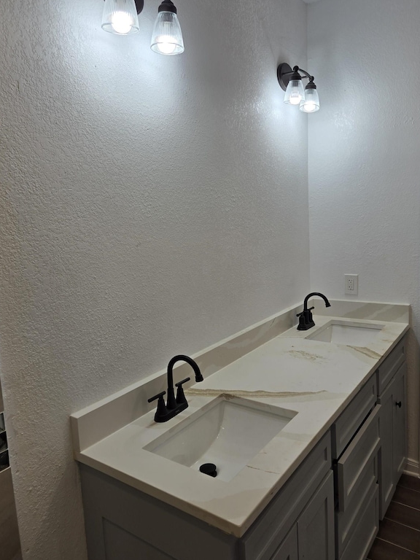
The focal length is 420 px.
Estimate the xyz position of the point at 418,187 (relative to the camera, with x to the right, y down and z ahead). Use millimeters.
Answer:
(1077, -482, 2189)

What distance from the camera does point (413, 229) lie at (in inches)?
87.7

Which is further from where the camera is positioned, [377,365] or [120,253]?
[377,365]

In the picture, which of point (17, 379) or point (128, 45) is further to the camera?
point (128, 45)

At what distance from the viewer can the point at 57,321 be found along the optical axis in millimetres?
1135

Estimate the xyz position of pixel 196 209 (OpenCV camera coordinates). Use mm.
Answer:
(-53, -273, 1630)

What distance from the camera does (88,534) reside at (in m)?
1.24

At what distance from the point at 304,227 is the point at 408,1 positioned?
4.05 feet

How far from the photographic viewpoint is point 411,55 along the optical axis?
212 centimetres

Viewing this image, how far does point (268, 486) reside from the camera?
3.31 feet

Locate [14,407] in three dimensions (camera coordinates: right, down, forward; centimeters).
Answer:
(-48, 31, 104)

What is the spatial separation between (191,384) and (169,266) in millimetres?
456

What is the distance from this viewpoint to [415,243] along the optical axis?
2.23 m

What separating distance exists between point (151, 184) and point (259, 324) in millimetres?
935

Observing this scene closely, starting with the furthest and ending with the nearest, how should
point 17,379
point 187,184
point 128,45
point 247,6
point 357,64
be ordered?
point 357,64, point 247,6, point 187,184, point 128,45, point 17,379

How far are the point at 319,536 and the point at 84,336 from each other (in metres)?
0.95

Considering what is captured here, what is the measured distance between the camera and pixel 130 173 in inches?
52.6

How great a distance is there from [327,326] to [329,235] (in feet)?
1.74

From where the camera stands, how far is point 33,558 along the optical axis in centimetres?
110

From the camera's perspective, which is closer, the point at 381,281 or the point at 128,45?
the point at 128,45

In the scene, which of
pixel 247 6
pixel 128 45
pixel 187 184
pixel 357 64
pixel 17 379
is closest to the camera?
pixel 17 379

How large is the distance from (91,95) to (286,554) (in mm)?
1371

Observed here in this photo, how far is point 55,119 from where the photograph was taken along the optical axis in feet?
3.62
